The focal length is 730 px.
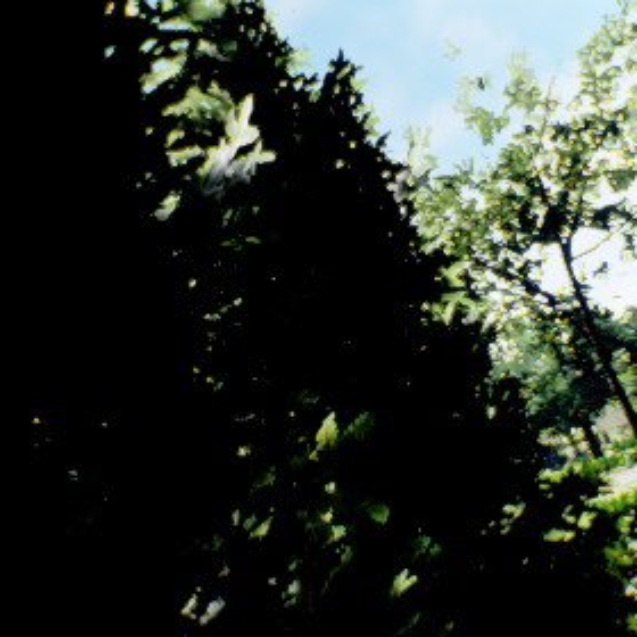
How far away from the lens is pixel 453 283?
360 inches

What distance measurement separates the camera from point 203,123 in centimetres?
845

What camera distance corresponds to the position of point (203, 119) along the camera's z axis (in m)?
8.46

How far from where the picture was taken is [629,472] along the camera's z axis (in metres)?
75.4

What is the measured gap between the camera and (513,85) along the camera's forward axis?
3080 cm

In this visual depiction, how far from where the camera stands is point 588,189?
3725 centimetres

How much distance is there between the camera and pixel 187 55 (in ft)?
30.3
